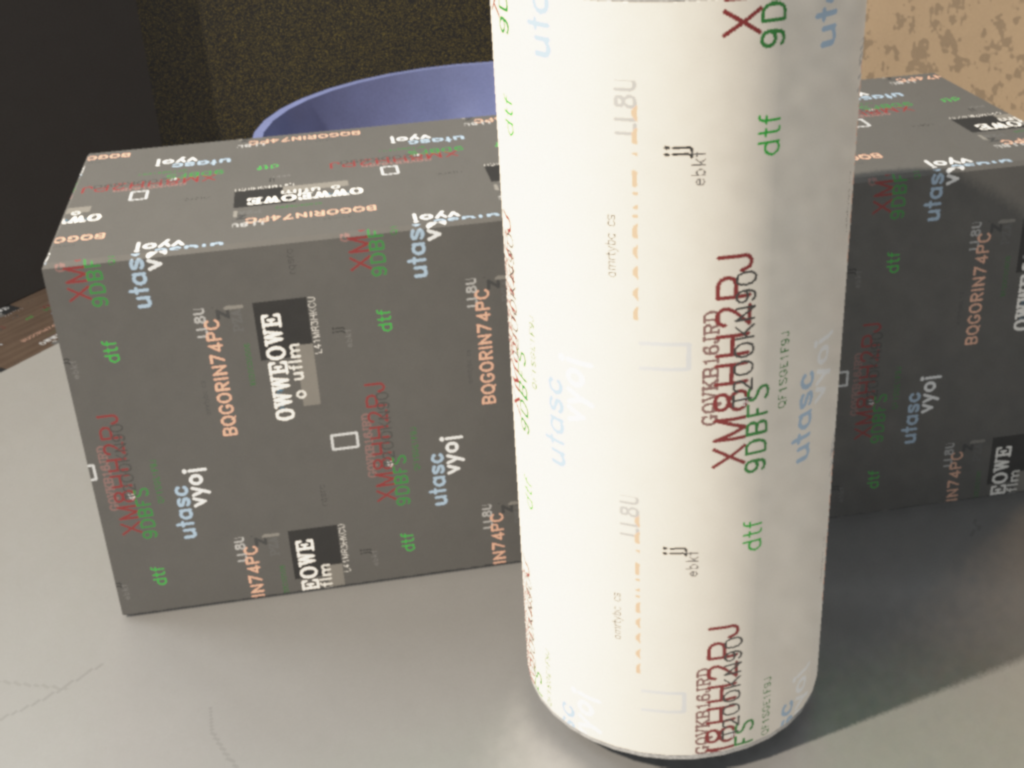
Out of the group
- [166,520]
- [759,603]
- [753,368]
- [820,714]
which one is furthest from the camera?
[166,520]

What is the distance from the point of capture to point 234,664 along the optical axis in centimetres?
25.5

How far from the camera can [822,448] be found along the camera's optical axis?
0.21 meters

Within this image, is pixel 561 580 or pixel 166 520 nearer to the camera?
pixel 561 580

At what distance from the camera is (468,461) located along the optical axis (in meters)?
0.27

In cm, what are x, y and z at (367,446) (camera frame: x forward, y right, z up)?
(26.1, -2.9, -1.2)

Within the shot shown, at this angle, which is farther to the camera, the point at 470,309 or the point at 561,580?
the point at 470,309

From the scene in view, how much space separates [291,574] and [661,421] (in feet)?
0.36

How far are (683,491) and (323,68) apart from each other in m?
2.67

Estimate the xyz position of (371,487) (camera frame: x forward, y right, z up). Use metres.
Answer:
(0.265, -0.028, -0.021)

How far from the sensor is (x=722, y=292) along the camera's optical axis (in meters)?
0.18

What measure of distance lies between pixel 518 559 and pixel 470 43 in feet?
8.85

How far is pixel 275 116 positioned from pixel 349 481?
19.3 cm

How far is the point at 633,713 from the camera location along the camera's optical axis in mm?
218

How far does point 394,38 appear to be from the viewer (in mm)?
2781

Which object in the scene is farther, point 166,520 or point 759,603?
point 166,520

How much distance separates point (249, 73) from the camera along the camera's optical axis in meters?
2.68

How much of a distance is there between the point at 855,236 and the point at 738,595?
8.7cm

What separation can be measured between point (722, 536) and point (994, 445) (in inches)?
4.46

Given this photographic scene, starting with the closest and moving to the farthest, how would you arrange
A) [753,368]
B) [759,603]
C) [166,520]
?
1. [753,368]
2. [759,603]
3. [166,520]

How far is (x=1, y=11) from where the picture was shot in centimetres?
194.8

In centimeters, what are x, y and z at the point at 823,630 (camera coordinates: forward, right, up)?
(25.5, 6.1, -4.8)

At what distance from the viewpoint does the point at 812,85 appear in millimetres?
173
